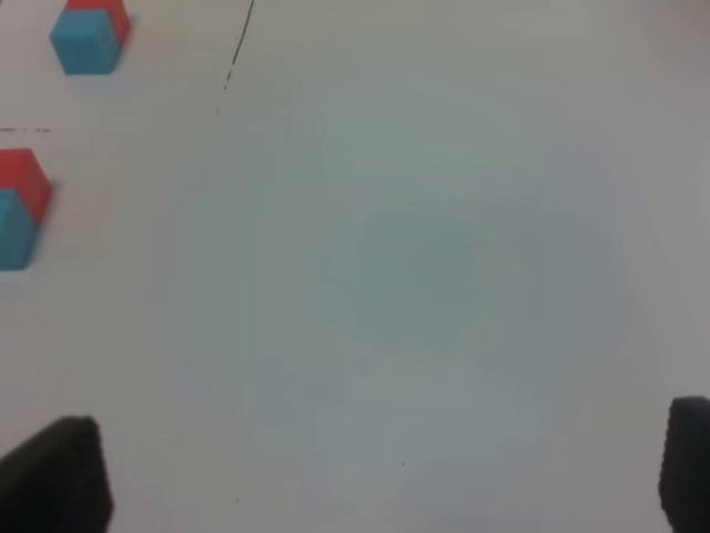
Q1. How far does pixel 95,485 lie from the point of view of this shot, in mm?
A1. 116 mm

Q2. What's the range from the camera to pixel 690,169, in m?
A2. 0.511 m

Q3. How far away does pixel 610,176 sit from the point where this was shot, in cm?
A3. 50.6 cm

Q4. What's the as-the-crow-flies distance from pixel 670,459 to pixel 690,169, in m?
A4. 0.453 m

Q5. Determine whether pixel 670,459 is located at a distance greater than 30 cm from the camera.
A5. No

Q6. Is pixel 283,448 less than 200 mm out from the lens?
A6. No

